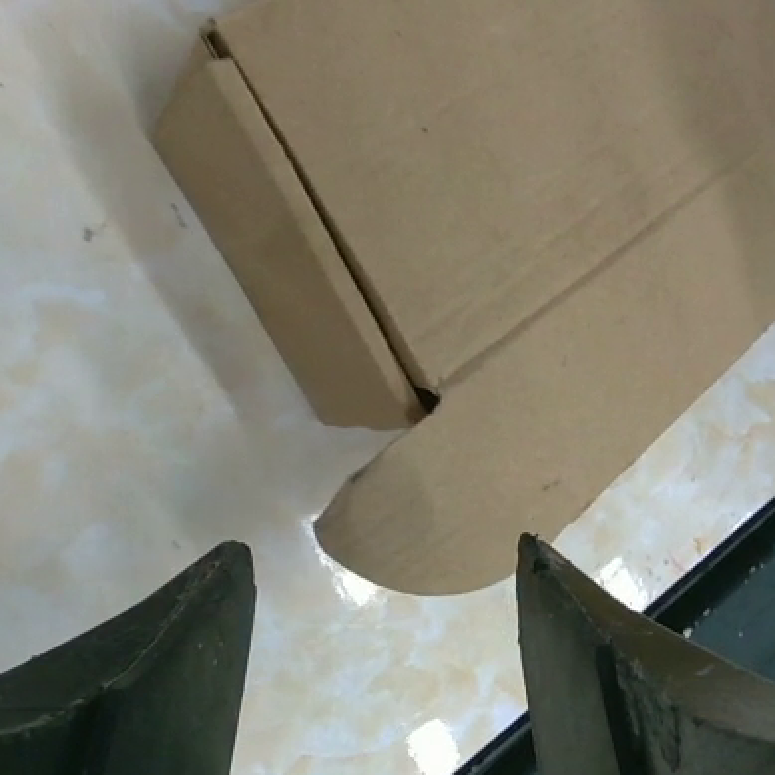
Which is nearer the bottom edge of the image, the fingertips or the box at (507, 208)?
the fingertips
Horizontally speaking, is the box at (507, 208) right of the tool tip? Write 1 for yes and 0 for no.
1
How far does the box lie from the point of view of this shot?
7.4 inches
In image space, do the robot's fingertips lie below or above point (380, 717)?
above
